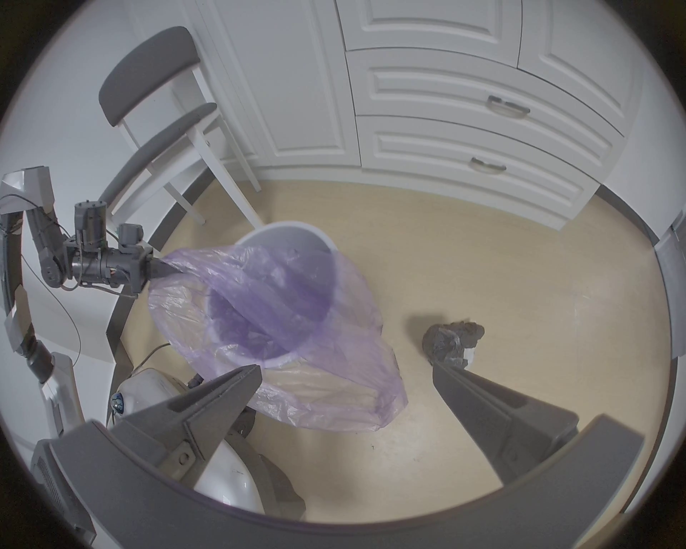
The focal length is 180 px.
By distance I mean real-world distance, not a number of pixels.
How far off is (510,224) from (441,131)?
1.261 ft

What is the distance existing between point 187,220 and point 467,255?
1.292m

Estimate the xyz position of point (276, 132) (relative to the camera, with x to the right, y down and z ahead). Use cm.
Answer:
(-24.0, -51.5, 54.5)

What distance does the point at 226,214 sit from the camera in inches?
29.33

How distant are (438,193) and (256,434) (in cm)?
91.3

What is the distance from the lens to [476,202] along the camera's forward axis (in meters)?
0.540

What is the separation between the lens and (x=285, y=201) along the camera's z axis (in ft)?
2.317

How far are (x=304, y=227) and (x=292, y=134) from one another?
50.3 cm

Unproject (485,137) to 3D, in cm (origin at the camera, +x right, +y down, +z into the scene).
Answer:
(37.4, -36.1, 33.9)

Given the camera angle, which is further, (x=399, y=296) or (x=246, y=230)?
(x=246, y=230)

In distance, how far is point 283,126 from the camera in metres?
0.517

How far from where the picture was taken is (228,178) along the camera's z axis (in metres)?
0.367

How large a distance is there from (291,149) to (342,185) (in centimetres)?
24.3

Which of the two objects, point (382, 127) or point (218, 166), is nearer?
point (218, 166)

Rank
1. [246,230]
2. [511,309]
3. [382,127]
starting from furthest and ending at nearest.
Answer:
[246,230], [382,127], [511,309]

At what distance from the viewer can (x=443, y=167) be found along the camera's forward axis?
0.477 meters

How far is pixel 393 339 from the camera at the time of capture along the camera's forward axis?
0.410m

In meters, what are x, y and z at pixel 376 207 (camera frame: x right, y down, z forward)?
(0.114, -0.233, 0.606)

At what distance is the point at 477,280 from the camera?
1.422ft

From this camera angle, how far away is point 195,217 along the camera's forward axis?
70.8 centimetres

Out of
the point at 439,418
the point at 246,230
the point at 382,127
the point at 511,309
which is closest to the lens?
the point at 439,418

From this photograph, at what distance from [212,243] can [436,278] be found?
837mm

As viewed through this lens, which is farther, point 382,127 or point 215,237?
point 215,237
